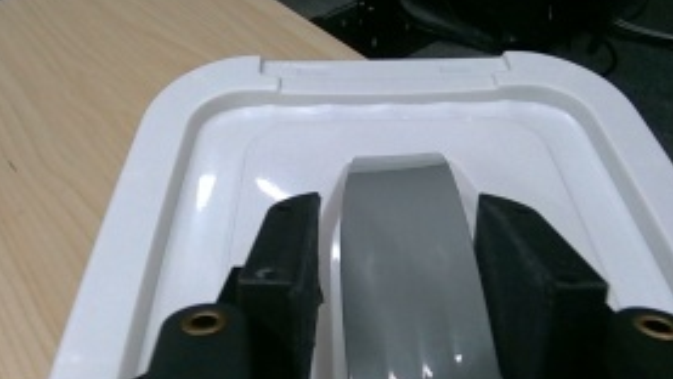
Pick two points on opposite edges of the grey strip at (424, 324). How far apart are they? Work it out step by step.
Physical span: about 2.3 cm
Edge pixels: (345, 333), (488, 317)
Apparent span = sqrt((488 - 345)^2 + (333 - 317)^2) = 144 px
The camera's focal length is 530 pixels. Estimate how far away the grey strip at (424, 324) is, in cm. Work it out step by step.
Distance from the camera = focal length * physical span / apparent span = 530 * 2.3 / 144 = 8.5 cm
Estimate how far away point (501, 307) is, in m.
0.083
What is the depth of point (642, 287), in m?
0.138
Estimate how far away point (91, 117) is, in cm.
37.6
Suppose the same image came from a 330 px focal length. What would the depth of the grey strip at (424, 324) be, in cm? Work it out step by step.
Distance from the camera = focal length * physical span / apparent span = 330 * 2.3 / 144 = 5.3 cm
